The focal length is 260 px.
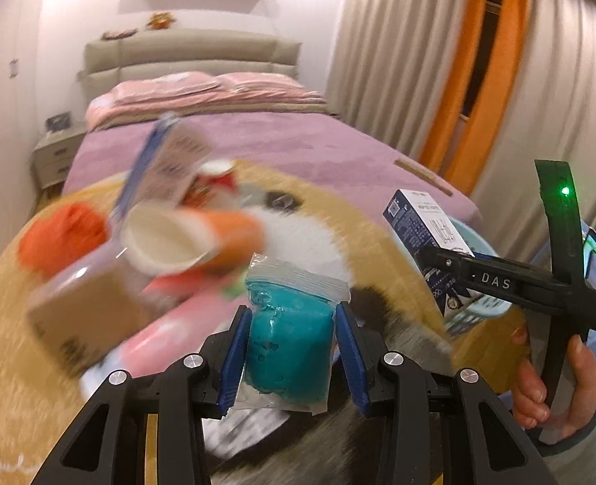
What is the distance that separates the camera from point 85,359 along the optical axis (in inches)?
4.60

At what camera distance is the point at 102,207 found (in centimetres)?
27.6

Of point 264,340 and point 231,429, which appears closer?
point 264,340

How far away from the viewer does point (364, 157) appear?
1.185 m

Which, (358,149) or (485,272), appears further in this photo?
(358,149)

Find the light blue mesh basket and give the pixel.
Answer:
[480,311]

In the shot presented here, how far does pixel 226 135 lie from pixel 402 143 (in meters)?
1.501

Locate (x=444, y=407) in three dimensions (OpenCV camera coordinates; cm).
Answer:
(4.6, 5.1, 6.0)

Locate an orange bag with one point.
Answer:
(63,233)

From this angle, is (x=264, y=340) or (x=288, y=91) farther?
(x=288, y=91)

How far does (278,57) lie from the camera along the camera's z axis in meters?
1.952

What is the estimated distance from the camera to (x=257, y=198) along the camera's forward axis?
0.352m

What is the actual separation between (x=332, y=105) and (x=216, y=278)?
2.799m

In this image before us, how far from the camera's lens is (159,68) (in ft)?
4.629

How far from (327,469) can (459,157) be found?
201.3 cm

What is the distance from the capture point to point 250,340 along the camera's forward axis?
0.333 feet

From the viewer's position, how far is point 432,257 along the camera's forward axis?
0.200m

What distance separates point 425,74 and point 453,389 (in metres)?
2.217

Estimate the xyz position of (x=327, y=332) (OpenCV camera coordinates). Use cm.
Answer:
(1.3, 3.9, 10.7)
